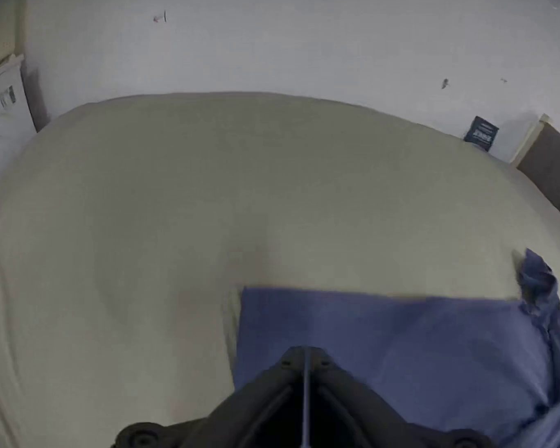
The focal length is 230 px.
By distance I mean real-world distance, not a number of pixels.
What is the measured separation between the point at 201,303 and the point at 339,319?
5.10 inches

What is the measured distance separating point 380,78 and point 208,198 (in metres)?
0.704

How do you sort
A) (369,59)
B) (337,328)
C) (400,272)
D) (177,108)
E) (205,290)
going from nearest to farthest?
(337,328)
(205,290)
(400,272)
(177,108)
(369,59)

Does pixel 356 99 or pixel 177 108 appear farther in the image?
pixel 356 99

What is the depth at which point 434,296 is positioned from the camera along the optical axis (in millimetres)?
220

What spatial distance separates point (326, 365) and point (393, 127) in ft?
2.155

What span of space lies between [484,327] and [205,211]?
1.231ft

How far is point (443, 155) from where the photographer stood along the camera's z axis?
50.9cm

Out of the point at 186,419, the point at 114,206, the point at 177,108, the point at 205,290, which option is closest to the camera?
the point at 186,419

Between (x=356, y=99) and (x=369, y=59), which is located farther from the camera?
(x=356, y=99)

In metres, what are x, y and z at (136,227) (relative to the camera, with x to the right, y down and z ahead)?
(-0.176, -0.001, 0.253)

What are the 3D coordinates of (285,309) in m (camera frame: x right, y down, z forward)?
(0.004, 0.077, 0.199)

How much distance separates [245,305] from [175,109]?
53.5cm

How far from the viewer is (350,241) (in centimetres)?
26.6

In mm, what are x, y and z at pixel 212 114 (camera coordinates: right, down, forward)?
(-157, -249, 485)

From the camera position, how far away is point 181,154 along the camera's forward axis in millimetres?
360

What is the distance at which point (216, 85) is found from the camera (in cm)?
67.0

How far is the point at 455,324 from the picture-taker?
189 mm

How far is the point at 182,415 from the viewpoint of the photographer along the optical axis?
0.132m

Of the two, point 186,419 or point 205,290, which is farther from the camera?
point 205,290

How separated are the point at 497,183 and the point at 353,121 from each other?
0.476 metres

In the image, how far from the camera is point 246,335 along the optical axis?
182 mm

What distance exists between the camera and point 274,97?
60.6cm
